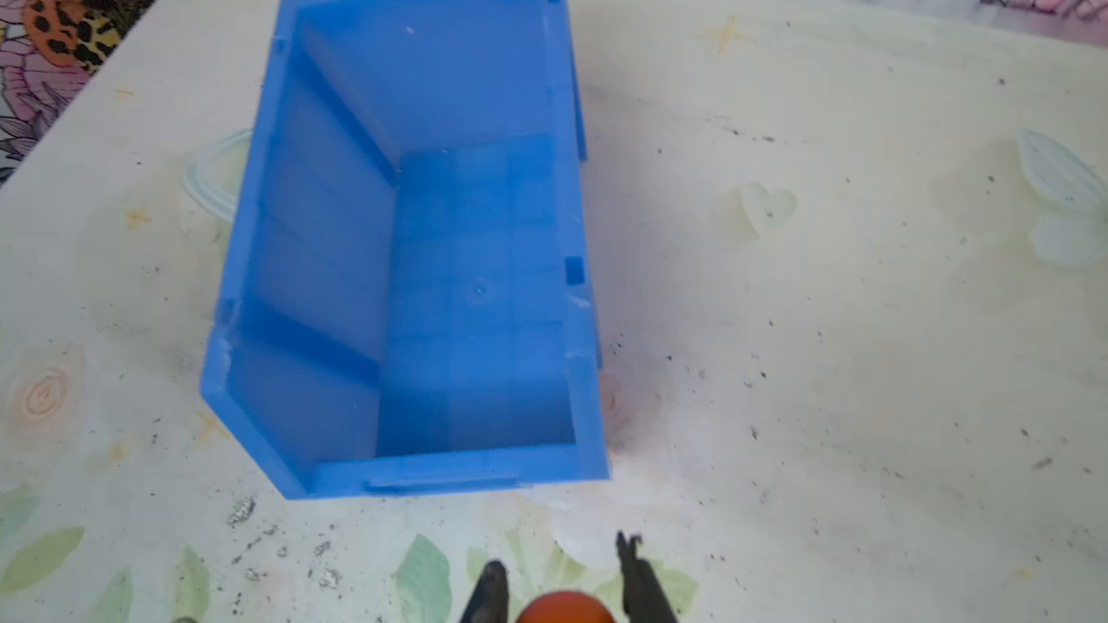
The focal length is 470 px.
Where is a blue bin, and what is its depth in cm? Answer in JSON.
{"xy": [404, 349], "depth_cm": 29.6}
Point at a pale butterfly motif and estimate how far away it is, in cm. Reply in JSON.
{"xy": [1099, 235], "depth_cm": 26.1}
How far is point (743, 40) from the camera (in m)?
0.337
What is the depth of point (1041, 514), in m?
0.225
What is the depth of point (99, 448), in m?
0.309
